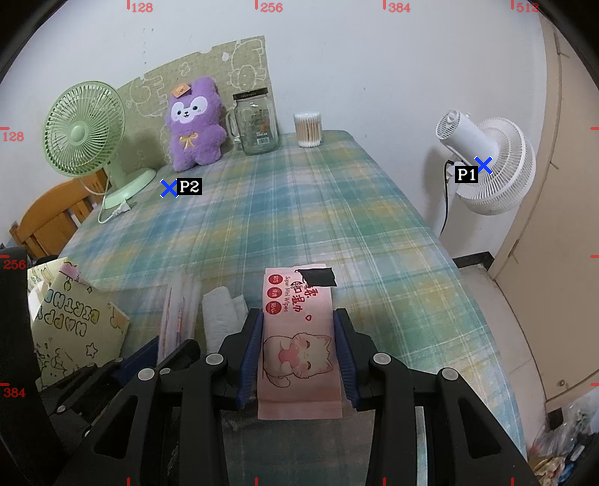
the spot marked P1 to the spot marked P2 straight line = 71.9 centimeters.
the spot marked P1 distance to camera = 39.1 centimeters.
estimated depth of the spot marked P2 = 40.4 centimeters.
